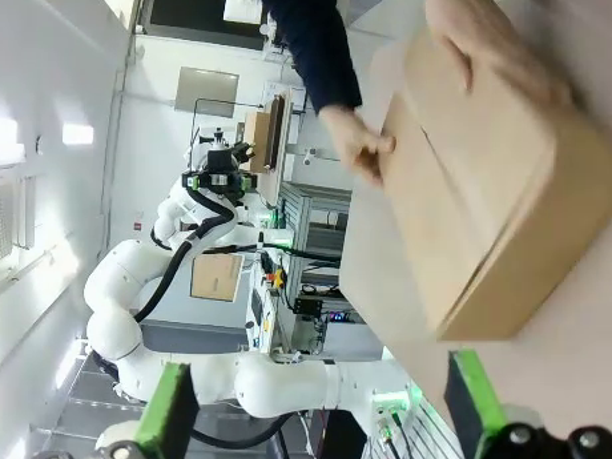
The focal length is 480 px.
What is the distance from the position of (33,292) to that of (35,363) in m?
0.582

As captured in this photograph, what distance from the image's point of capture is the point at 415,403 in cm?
97.2

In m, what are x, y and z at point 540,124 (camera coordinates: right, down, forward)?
(0.193, -0.086, 0.358)

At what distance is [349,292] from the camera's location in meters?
1.100

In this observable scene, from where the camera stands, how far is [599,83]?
403 mm

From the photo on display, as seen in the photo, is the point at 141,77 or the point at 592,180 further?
the point at 141,77

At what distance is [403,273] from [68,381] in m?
4.141

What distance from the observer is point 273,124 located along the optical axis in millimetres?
2224

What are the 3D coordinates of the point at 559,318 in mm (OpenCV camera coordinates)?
(258, 90, 440)

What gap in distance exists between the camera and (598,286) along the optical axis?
393 mm

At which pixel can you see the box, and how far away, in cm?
(498,220), 40.3 cm

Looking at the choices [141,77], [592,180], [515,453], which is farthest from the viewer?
[141,77]

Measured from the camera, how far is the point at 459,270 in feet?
1.491

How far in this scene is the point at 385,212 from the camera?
0.939 meters

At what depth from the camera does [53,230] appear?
3.682m

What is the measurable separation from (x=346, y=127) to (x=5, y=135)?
113.25 inches

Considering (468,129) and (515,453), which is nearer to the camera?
(515,453)

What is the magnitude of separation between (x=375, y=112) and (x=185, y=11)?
4.778 metres
